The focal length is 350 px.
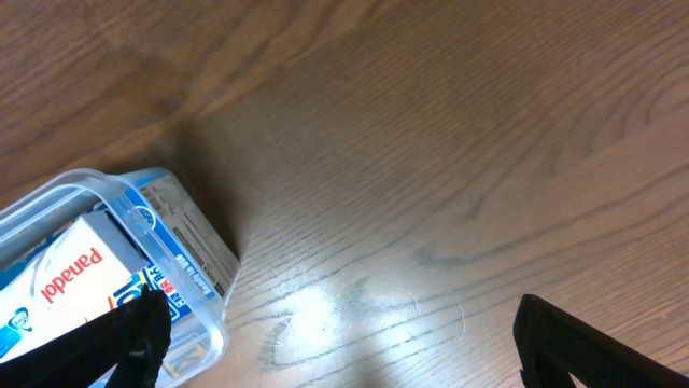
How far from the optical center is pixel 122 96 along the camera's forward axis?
26.0 centimetres

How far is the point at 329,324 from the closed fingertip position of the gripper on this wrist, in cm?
23.4

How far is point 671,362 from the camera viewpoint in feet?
1.123

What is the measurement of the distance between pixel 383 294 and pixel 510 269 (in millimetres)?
116

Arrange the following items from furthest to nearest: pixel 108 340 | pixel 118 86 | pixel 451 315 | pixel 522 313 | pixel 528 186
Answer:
pixel 451 315 > pixel 528 186 > pixel 118 86 > pixel 522 313 > pixel 108 340

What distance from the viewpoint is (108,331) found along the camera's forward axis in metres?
0.071

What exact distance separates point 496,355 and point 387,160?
0.714ft

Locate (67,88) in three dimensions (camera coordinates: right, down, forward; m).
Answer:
(-0.203, -0.077, 0.257)

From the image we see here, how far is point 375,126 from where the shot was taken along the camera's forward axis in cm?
27.5

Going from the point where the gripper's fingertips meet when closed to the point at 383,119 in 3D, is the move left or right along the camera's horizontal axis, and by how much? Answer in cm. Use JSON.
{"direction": "right", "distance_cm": 3.3}

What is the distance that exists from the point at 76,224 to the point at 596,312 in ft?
1.421

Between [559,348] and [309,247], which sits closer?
[559,348]

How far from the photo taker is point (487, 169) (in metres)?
0.287

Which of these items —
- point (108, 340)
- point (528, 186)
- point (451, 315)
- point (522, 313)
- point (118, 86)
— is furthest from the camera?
point (451, 315)

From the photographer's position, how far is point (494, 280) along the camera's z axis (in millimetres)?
311

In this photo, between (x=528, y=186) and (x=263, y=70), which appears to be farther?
(x=528, y=186)

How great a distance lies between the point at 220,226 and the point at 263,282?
61 millimetres

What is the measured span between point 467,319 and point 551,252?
95 mm

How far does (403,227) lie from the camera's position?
295mm

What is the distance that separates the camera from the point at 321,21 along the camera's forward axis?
25.5cm

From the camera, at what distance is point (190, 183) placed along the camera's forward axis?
278 mm

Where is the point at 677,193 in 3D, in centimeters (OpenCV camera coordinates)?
(29.2, 0.1, 30.0)

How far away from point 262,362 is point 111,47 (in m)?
0.286

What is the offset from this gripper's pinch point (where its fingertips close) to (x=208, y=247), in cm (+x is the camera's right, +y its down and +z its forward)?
(-9.8, 0.6, 16.4)

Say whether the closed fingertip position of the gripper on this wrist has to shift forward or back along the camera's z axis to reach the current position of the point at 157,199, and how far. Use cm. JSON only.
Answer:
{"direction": "forward", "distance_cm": 13.6}

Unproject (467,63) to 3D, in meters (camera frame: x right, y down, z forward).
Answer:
(0.097, -0.099, 0.267)
